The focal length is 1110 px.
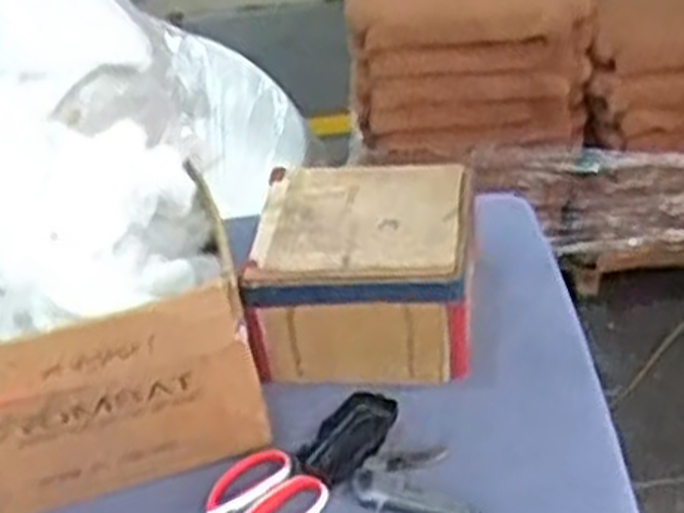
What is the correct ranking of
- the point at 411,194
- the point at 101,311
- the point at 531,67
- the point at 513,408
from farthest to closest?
the point at 531,67 > the point at 411,194 > the point at 513,408 > the point at 101,311

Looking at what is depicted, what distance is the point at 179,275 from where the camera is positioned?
3.369 ft

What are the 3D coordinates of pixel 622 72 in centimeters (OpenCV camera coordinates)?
(52.1, -34.2, 205.4)

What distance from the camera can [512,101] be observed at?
212.9 centimetres

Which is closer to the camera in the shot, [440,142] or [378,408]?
[378,408]

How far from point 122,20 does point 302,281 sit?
1.389m

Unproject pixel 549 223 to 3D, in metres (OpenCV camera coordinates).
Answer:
(0.450, -0.071, 2.385)

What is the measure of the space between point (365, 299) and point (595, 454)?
0.861 ft

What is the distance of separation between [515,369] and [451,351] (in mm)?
65

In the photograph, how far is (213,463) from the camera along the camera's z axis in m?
1.008

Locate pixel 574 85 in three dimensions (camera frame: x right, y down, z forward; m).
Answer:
(0.439, -0.321, 2.086)

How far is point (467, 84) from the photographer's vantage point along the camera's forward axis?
2113 mm

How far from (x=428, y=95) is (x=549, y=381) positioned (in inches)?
45.68

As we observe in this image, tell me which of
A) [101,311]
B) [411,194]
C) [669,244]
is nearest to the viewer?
[101,311]

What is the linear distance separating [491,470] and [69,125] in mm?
1379

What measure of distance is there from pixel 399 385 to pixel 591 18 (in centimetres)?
122.8

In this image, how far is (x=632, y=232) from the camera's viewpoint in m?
2.352

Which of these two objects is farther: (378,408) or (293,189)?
(293,189)

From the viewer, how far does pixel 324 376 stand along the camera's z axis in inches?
44.36

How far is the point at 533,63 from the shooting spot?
2.066m

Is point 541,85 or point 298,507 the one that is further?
point 541,85

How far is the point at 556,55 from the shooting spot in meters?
2.067

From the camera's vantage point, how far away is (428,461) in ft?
3.246
